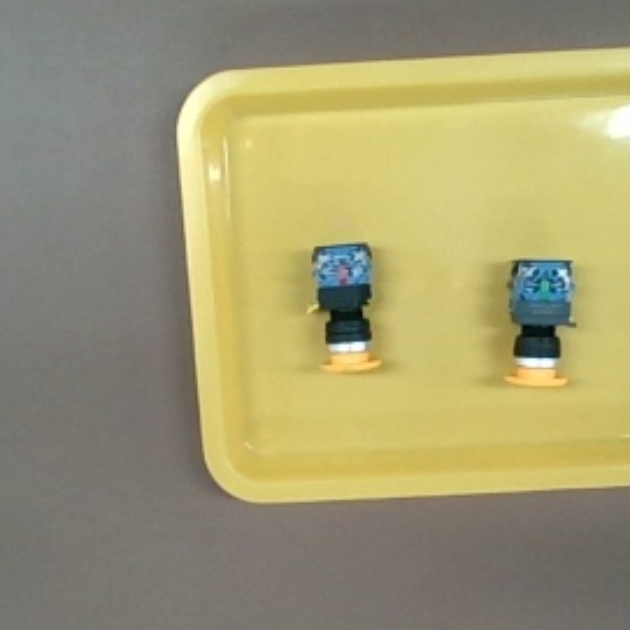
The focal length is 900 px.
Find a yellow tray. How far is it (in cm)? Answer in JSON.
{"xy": [259, 445], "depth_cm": 59.8}
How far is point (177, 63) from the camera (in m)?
0.55
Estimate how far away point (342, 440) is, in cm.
59.6
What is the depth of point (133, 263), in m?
0.57
